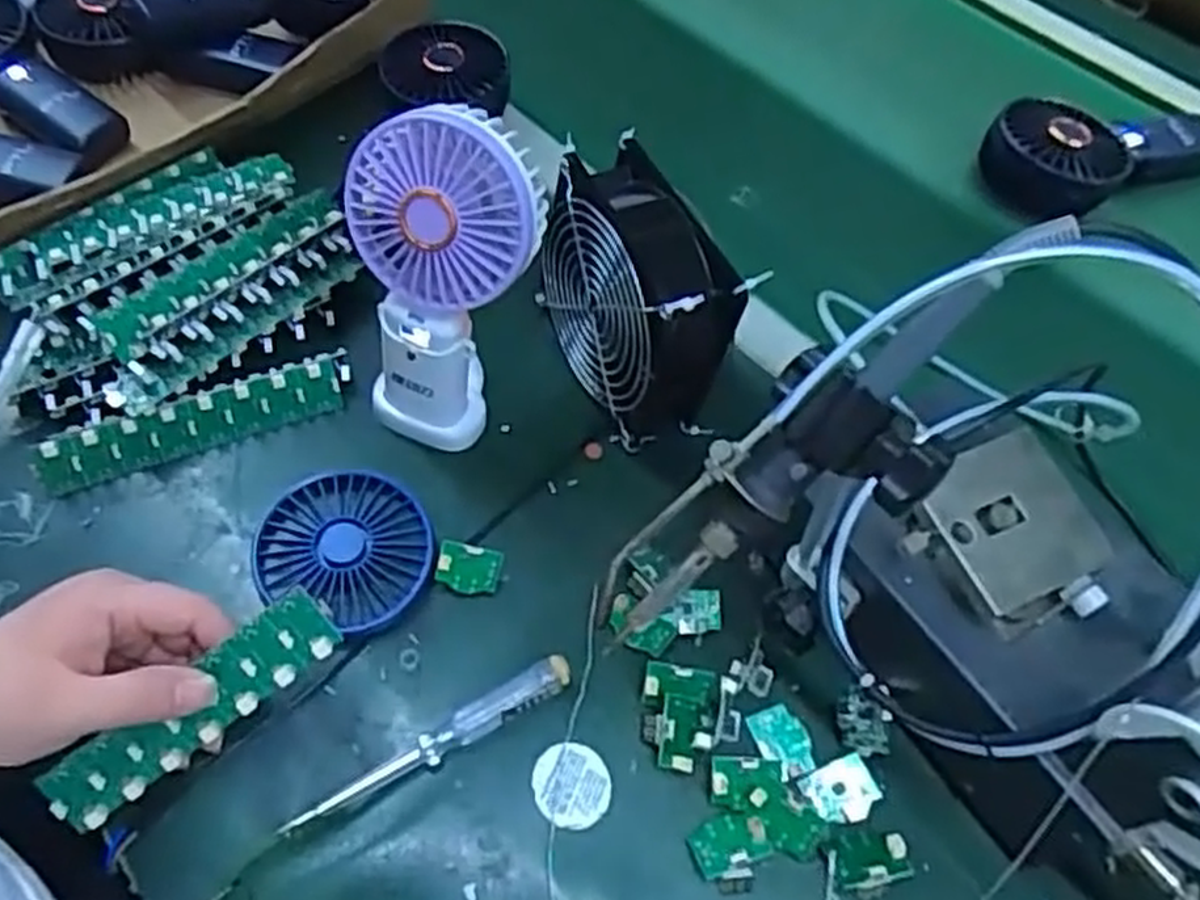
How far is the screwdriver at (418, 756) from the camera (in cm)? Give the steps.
Opposite edges: (280, 836), (568, 662)
Actual size across the view: about 14.8 cm
Size in the image = sqrt((568 - 280)^2 + (836 - 662)^2) = 336 px
Focal length: about 950 px
Depth = focal length * actual size / size in the image = 950 * 14.8 / 336 = 41.8 cm
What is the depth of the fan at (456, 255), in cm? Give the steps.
Opposite edges: (421, 106), (472, 447)
Actual size across the view: about 16.9 cm
Size in the image = sqrt((472 - 421)^2 + (447 - 106)^2) = 345 px
Depth = focal length * actual size / size in the image = 950 * 16.9 / 345 = 46.5 cm
